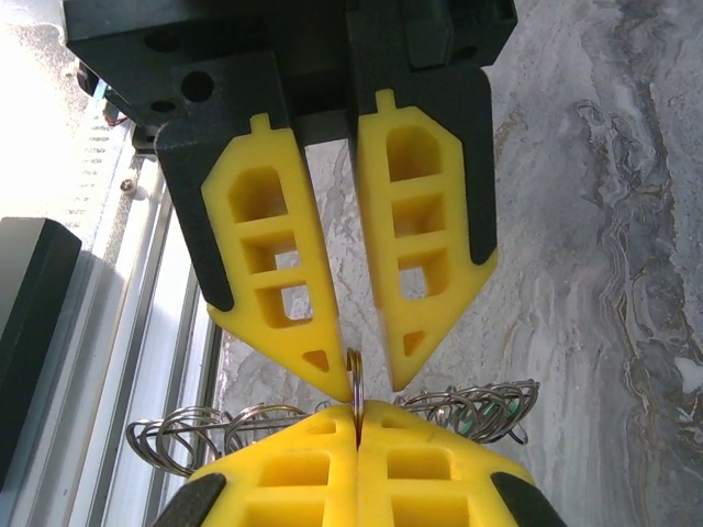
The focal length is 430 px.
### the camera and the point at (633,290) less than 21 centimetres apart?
No.

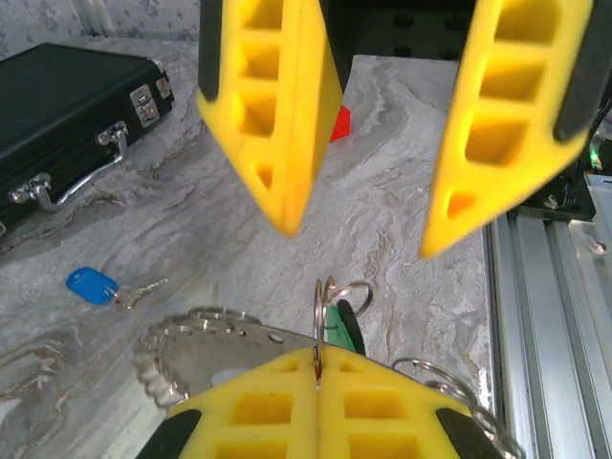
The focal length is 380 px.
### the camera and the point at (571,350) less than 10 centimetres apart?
No.

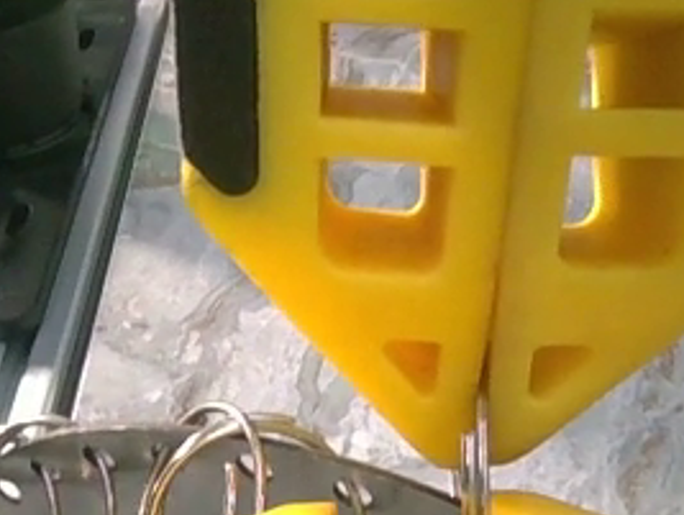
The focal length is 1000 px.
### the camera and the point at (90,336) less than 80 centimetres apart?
Yes.

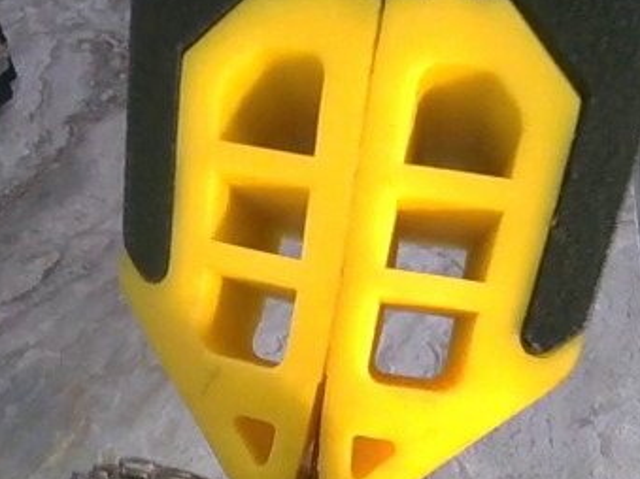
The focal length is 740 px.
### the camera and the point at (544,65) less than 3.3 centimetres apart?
No.

